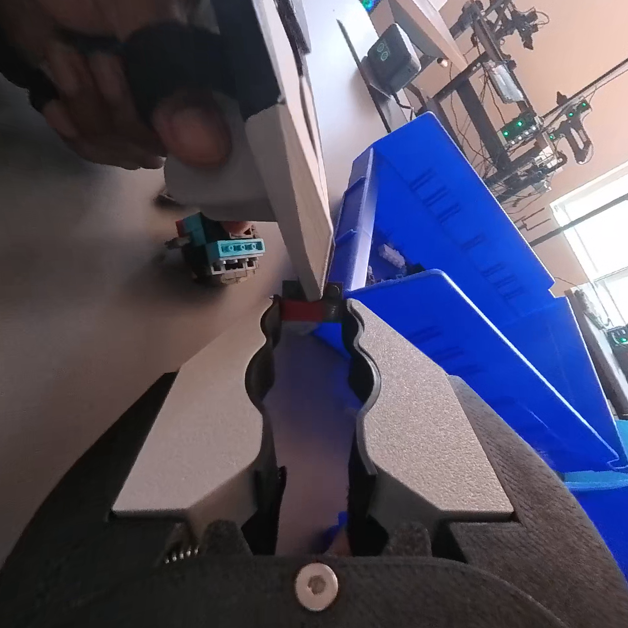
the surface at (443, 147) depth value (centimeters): 33.8
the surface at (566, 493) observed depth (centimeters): 6.6
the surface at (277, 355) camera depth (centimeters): 22.6
